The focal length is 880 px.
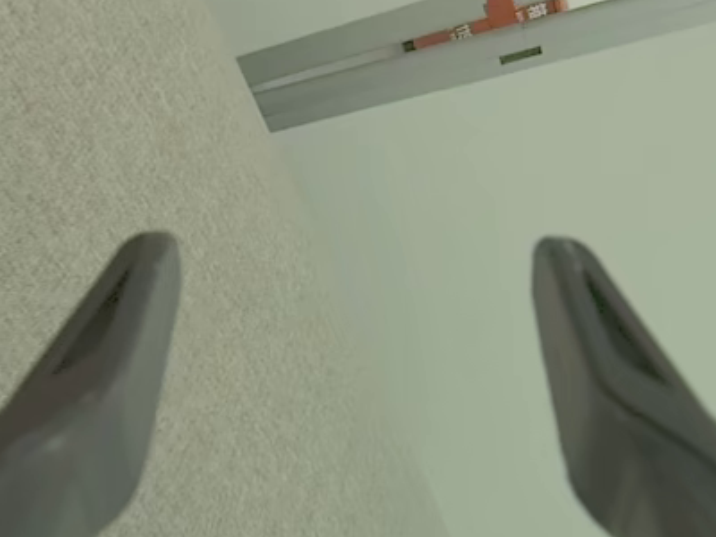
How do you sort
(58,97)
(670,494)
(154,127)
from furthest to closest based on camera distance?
(154,127), (58,97), (670,494)

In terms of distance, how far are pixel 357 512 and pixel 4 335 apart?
27.5 cm

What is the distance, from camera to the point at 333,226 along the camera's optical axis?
841mm

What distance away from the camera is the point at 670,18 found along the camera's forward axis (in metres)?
0.699

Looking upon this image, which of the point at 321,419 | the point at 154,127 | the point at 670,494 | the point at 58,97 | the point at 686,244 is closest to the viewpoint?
the point at 670,494

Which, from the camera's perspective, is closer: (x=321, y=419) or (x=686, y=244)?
(x=321, y=419)

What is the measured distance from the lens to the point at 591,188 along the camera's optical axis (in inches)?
31.17

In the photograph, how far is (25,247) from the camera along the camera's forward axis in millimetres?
237

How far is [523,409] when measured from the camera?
37.64 inches

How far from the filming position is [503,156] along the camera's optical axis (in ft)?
2.561

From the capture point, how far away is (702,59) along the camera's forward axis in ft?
2.338

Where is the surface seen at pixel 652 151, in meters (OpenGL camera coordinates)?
(0.256, 0.103, -0.765)

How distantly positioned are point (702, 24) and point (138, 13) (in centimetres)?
52.5

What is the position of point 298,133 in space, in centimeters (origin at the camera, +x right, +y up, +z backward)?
(-5.4, 12.4, -78.8)

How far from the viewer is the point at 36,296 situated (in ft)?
0.780

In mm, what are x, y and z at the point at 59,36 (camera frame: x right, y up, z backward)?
(-95, 74, -271)

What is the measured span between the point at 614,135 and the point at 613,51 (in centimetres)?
7.7

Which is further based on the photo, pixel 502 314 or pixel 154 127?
pixel 502 314

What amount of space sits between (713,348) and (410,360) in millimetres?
302

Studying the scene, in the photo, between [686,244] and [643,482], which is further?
[686,244]

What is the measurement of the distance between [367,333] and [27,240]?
684mm

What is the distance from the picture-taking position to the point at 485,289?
869mm

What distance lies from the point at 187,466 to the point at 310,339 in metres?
0.158
